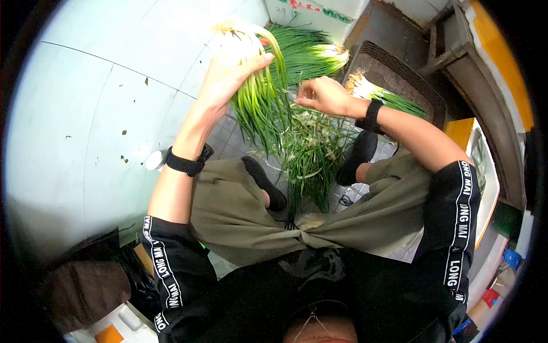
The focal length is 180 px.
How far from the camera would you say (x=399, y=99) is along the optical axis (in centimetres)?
63.6

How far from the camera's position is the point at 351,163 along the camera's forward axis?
729mm

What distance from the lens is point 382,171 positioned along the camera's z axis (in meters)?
0.39

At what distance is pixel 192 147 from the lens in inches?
9.23

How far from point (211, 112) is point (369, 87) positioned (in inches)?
29.24

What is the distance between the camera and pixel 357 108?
276 mm

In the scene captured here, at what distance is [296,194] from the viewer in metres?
0.77

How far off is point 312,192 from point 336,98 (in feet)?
1.69

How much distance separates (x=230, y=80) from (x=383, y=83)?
810 mm

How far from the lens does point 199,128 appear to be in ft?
0.74

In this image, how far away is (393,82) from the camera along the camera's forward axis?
0.65 m

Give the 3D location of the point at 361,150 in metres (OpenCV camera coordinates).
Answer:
(0.402, -0.094, 0.710)

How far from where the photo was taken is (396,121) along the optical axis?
231 mm

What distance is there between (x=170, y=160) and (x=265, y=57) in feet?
0.69

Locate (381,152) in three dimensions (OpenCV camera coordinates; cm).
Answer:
(53.2, -8.9, 72.5)

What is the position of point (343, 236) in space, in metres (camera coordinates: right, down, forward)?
(0.162, 0.148, 0.354)
